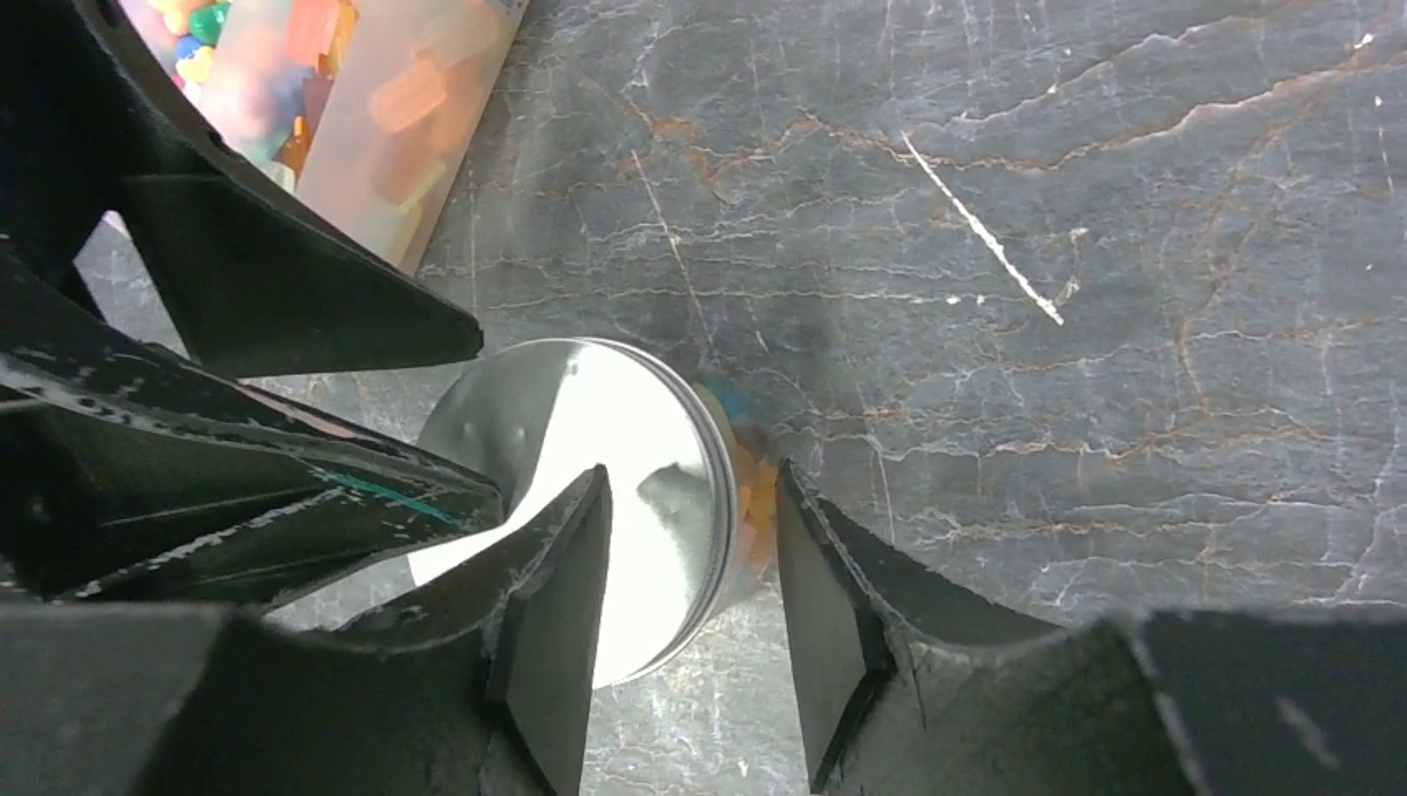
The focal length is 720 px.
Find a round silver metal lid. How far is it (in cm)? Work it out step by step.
Location: (559, 407)
Endpoints: (506, 350), (703, 620)
Span in pixels = √((703 − 506)² + (620 − 350)²) = 334 px
Physical span ≈ 7.6 cm
Distance = focal length × physical span / span in pixels = 720 × 7.6 / 334 = 16.4 cm
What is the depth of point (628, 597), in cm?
15.2
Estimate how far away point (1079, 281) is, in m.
0.183
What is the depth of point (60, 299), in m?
0.109
